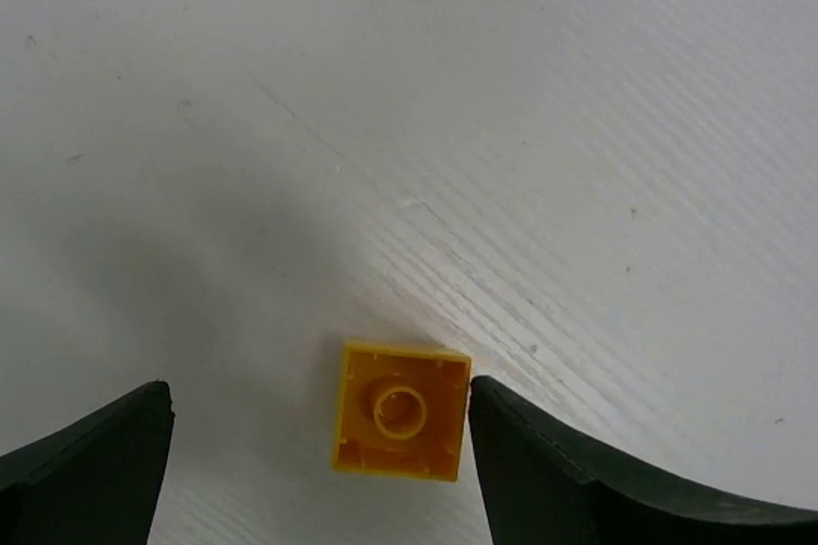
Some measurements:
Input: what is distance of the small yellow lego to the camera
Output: 156 millimeters.
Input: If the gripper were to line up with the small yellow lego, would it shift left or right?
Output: Right.
